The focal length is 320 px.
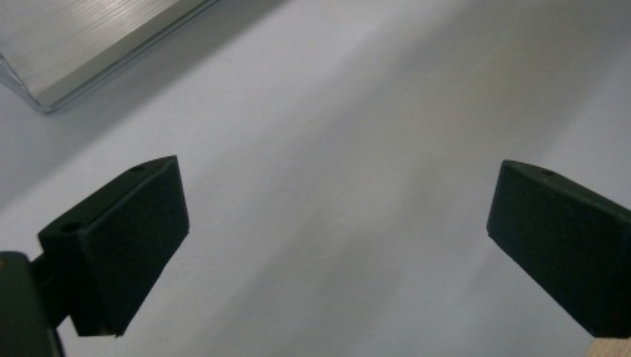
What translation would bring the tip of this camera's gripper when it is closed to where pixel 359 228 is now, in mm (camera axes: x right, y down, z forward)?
(9, 19, 28)

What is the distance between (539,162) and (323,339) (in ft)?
0.400

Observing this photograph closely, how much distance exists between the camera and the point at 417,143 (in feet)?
0.515

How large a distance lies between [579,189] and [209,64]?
19.2cm

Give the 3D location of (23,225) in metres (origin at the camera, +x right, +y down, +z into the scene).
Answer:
(-0.145, 0.023, 0.158)

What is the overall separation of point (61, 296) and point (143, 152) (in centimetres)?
12.4

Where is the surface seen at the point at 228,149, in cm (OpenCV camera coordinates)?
(-4.5, -1.5, 16.7)

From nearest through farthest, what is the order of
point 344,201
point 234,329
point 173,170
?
point 173,170 → point 234,329 → point 344,201

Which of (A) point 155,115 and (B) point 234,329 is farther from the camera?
(A) point 155,115

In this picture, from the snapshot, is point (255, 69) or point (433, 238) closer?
point (433, 238)

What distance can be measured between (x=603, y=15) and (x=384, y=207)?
17.4 centimetres

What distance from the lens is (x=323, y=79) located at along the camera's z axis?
0.182 meters

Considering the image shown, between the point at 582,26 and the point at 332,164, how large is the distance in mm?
165

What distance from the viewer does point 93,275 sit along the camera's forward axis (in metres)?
0.061

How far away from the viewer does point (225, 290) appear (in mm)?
133

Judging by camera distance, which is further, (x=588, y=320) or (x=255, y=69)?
(x=255, y=69)

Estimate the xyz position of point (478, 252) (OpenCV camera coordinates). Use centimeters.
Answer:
(6.6, 3.0, 13.0)

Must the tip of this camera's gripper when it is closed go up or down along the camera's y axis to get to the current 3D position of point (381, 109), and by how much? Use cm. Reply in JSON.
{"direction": "up", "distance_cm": 3.8}

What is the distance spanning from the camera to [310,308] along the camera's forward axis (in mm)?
127

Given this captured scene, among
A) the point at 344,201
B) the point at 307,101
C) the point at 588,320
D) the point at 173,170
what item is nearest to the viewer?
the point at 588,320

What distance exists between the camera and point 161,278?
13.8cm

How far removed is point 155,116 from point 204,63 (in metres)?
0.046

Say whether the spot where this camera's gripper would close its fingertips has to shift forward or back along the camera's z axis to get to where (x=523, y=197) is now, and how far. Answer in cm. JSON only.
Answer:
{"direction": "back", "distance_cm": 3.0}

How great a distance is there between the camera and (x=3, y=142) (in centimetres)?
18.6

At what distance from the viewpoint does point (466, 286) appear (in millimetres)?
124

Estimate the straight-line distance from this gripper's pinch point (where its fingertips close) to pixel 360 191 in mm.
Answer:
38

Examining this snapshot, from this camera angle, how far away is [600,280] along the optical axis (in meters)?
0.063
